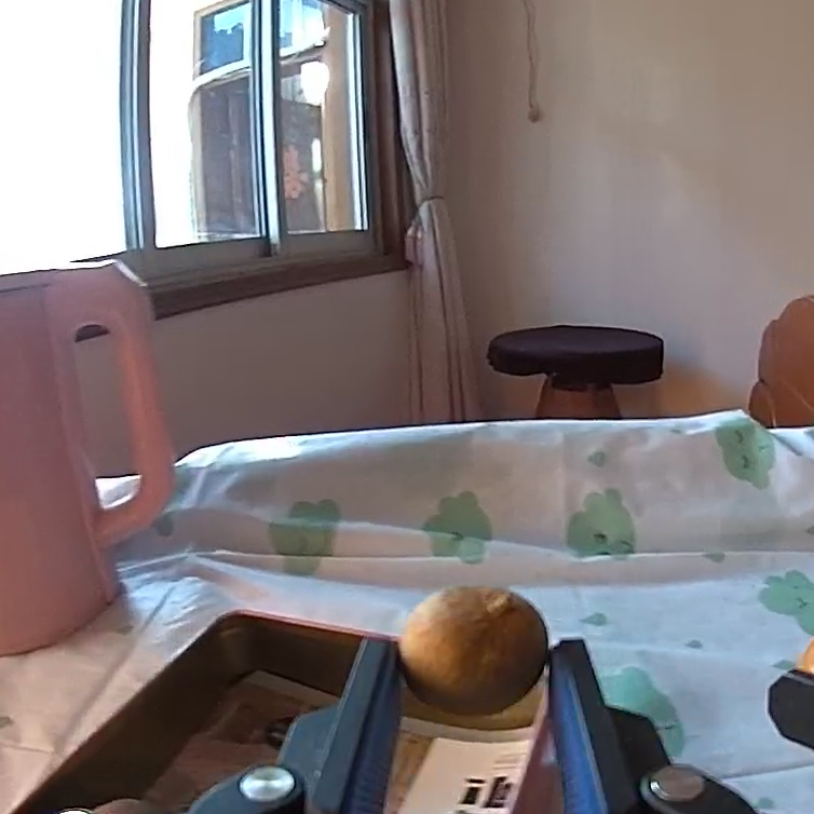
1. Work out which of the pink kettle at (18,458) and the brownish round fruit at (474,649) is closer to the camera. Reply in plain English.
Looking at the pink kettle at (18,458) and the brownish round fruit at (474,649), the camera sits closer to the brownish round fruit.
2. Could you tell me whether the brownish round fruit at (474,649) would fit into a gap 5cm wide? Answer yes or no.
yes
